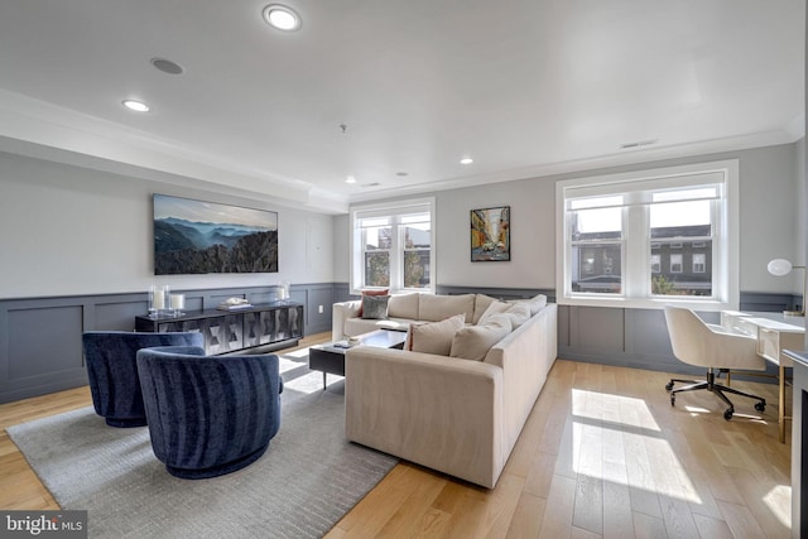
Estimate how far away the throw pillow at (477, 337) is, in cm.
204.9
